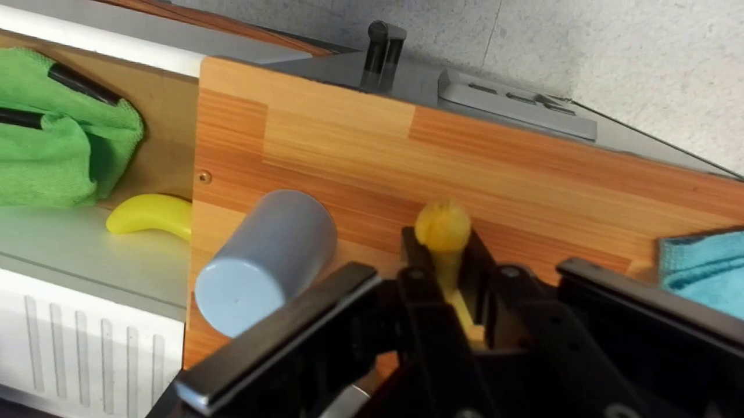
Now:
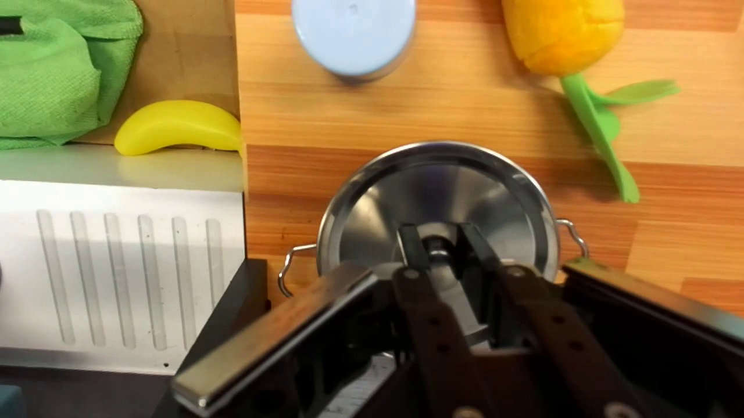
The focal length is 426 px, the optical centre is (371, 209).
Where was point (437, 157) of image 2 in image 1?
hidden
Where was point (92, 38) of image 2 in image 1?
[99, 137]
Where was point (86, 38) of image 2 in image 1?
[92, 139]
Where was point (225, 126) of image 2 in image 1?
hidden
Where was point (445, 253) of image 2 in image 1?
out of view
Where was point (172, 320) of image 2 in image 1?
[119, 395]
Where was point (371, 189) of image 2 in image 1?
hidden
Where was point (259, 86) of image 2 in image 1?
[206, 254]
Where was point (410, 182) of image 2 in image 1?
hidden
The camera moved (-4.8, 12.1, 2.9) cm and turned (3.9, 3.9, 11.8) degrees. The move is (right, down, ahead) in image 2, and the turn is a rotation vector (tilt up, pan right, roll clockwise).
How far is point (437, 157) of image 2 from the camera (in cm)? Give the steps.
Match in image 1: hidden, so can't triangulate
Estimated depth: about 16.9 cm
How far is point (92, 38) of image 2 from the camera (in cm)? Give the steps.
Match in image 1: (99, 137)
Lens distortion: small
With the camera's turn undone = (99, 137) rotated by (-3.9, -3.9, -11.8) degrees = (51, 226)
Parallax in y = 226 - 38 = 188 px
Pixels from centre = 226 - 209 = 17 px
Depth = (focal length * move down - pixels from centre * move ahead) / parallax = (426 * 12.1 - 17 * 2.9) / 188 = (5154.6 - 49.3) / 188 = 5105.3 / 188 = 27.2 cm
